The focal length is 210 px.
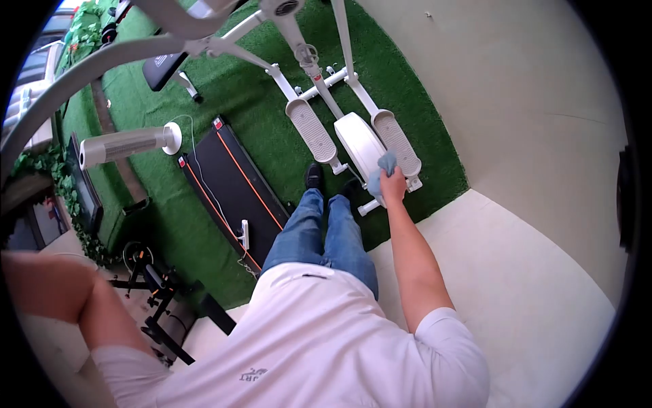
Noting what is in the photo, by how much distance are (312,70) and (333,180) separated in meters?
0.73

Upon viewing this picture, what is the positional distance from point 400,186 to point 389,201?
0.06 m

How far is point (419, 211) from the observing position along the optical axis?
132.9cm

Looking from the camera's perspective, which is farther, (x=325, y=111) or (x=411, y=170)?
(x=325, y=111)

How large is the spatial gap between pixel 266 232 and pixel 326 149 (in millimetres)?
688

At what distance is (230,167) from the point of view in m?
1.28

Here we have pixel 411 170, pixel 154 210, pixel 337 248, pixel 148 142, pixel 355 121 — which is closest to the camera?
pixel 337 248

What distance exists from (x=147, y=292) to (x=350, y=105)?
2.57m

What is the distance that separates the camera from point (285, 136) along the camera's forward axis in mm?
1275

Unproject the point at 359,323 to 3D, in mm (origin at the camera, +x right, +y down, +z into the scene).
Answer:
(62, 174, 253)

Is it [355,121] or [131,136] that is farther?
[131,136]

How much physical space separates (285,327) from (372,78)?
4.266 ft

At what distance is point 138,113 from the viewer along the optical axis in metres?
1.28

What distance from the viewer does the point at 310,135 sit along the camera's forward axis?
1.01 meters

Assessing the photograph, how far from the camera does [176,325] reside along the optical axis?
1720 millimetres

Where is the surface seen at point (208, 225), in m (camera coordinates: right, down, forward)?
(-0.861, 0.205, 1.520)

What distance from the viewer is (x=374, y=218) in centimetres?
134.5

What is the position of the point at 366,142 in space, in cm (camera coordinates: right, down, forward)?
(19.3, -21.9, 76.6)

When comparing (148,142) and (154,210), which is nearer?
(148,142)

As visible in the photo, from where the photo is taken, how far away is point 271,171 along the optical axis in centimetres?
136.6

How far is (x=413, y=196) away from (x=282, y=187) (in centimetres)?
90.9

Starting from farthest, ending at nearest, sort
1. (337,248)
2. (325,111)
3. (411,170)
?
(325,111) → (411,170) → (337,248)

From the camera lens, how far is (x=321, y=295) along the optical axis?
33.5cm
